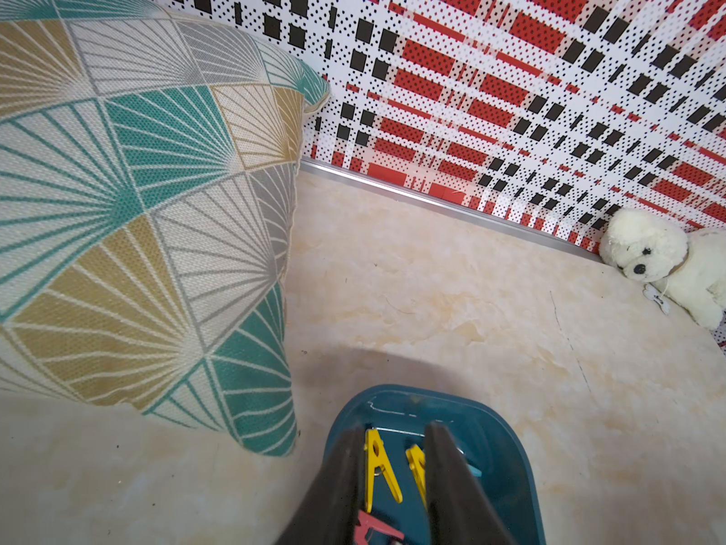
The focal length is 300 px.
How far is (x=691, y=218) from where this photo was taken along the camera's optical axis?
52.5 centimetres

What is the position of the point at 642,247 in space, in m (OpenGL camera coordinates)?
(0.501, 0.041, -0.503)

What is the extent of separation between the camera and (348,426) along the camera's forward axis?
24.5 centimetres

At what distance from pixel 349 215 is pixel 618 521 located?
448mm

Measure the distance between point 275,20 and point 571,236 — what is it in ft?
2.03

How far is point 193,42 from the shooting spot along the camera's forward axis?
25.6 cm

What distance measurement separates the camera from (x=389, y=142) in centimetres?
49.7

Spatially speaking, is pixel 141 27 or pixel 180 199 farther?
pixel 141 27

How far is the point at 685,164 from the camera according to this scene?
45.4 centimetres

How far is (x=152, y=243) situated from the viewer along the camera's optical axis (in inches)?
6.62

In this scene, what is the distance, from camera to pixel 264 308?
7.62 inches

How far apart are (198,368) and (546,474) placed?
34.4cm

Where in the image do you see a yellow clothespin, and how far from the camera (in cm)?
(377,461), 26.2 cm

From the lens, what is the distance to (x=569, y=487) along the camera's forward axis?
30.2cm

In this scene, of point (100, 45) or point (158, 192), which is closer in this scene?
point (158, 192)

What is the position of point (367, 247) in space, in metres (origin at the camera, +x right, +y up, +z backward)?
(0.008, 0.031, -0.415)

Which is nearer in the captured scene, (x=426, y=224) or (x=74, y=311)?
(x=74, y=311)

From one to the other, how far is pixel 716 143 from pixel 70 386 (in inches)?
30.51
